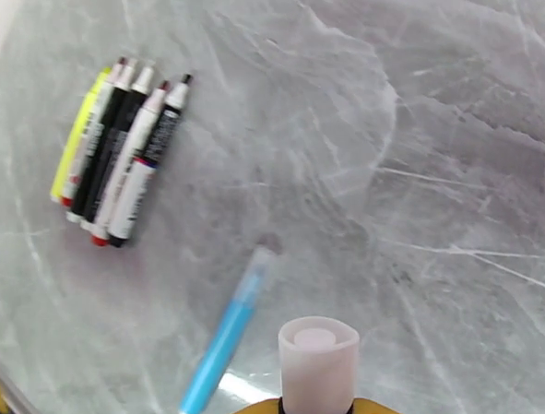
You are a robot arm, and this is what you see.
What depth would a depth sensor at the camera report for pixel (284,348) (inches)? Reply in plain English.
In this image, the depth of pixel (284,348) is roughly 3.0 in.
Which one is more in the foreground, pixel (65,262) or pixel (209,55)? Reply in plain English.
Of pixel (65,262) and pixel (209,55), the lower depth value goes to pixel (209,55).
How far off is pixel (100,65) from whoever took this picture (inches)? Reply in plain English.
The range from the camera to pixel (100,65) is 12.3 in.
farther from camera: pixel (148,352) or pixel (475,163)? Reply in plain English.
In terms of distance to the camera, between pixel (148,352) and pixel (475,163) the larger belongs to pixel (148,352).
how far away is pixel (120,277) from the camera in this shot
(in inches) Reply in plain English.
From where the picture was taken, pixel (120,277) is about 10.9 in away.
